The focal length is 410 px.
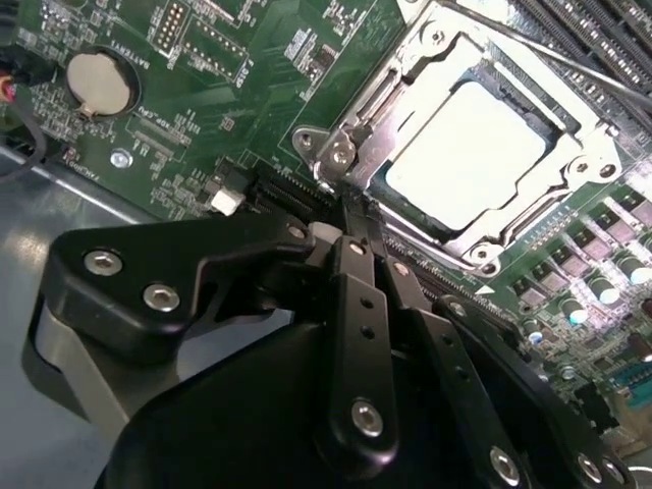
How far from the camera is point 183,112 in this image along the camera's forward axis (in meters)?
0.14

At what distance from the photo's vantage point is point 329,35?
125 mm

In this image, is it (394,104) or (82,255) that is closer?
(82,255)

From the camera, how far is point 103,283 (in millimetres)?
68

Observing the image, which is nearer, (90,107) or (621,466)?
(621,466)

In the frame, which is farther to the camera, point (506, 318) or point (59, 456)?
point (59, 456)

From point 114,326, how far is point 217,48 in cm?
9.8

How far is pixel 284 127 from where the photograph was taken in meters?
0.14

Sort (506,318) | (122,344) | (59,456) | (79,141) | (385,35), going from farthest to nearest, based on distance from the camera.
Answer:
(59,456) > (506,318) > (79,141) > (385,35) > (122,344)

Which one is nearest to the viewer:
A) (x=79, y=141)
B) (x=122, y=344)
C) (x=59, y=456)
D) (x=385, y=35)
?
(x=122, y=344)

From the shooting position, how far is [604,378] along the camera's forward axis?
0.21 meters

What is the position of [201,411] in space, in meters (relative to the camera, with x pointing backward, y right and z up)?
(-0.060, -0.018, -0.025)

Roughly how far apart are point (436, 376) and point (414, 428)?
1.2 centimetres

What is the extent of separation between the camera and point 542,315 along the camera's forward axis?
0.604ft

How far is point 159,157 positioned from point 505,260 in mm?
143

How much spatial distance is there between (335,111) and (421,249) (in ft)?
0.22

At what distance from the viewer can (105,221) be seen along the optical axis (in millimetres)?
151

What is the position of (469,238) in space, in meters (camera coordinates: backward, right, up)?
(-0.156, 0.056, 0.001)

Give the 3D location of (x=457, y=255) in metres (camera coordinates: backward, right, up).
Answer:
(-0.162, 0.054, -0.005)

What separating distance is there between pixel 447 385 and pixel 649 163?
0.413ft

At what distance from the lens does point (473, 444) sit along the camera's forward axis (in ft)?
0.21

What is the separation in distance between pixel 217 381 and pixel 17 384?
0.26m

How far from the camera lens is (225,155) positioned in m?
0.15
